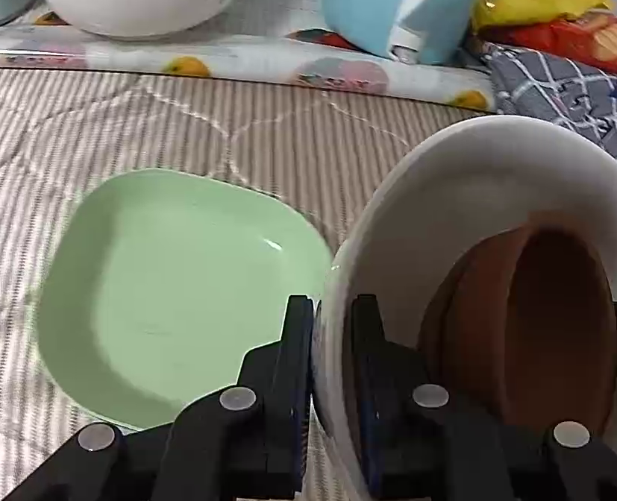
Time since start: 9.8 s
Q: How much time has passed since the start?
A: 9.8 s have passed since the start.
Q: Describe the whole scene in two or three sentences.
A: A black gripper is holding the rim of a white bowl that has a brown, cup-like object inside it. To the left, a pale green squarish plate rests on a striped, quilted cloth. Along the back are a patterned strip, a light blue object, a dark checked cloth and some yellow and red items.
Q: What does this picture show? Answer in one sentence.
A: It shows a black gripper at the rim of a white bowl containing a brown object, next to a pale green plate on a striped cloth.
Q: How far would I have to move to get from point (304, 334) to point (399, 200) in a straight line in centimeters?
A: 3.7 cm
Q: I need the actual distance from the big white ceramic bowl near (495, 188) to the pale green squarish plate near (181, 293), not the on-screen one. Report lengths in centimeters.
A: 17.1 cm
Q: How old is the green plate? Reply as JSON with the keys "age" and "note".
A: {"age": null, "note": "The photo does not show how old the green plate is, so I can't tell."}
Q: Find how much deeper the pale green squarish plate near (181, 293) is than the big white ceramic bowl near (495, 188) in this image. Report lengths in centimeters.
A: 11.3 cm
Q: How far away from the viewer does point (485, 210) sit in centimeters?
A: 12.8 cm
